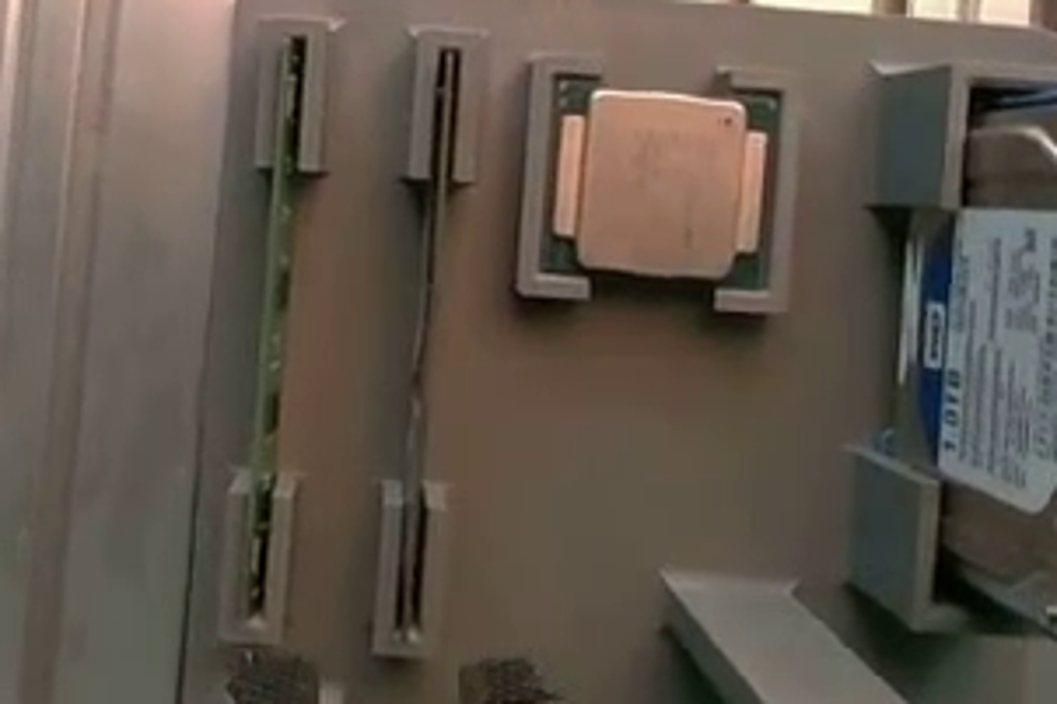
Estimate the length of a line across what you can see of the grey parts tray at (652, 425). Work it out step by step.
Physical size ≈ 16.7 cm
Edges: (210, 361), (880, 417)
Size in the image = √((880 − 210)² + (417 − 361)²) = 672 px
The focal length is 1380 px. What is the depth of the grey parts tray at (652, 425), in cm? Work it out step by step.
Depth = focal length × physical size / size in the image = 1380 × 16.7 / 672 = 34.3 cm
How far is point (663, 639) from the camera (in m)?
0.339
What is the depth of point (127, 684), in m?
0.346
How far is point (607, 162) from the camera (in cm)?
32.8
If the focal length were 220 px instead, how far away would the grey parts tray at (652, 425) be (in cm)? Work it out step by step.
Depth = focal length × physical size / size in the image = 220 × 16.7 / 672 = 5.5 cm
